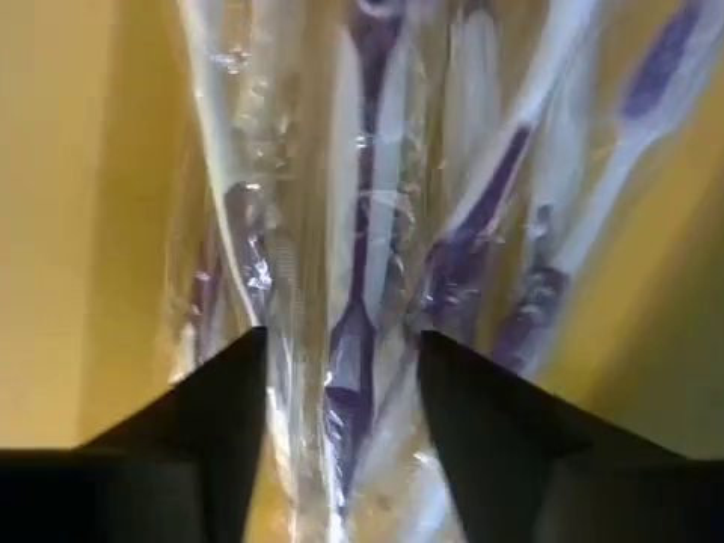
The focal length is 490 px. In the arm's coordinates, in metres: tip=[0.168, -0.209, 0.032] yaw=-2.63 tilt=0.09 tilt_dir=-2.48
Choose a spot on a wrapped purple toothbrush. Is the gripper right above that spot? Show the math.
Wrapped purple toothbrush: pixel (349, 326)
Where the gripper would land: (341, 337)
Offset right in the image: about 0.002 m
Offset up in the image: about 0.003 m
Image right, in the arm's axes = (cos(yaw), sin(yaw)) = (cos(-2.63), sin(-2.63)) = (-0.872, -0.490)
Image up, in the arm's axes = (-sin(yaw), cos(yaw)) = (0.490, -0.872)
Move = offset right * image right + offset up * image up = 0.002 * (-0.872, -0.490) + 0.003 * (0.490, -0.872) = (0.000, -0.004) m
Target = tip + move = (0.168, -0.209) + (0.000, -0.004) = (0.168, -0.213) m
Distance to move = sqrt(0.000^2 + (-0.004)^2) = 0.004 m
Lined up (within 0.02 m)? 0.004 < 0.02, so yes
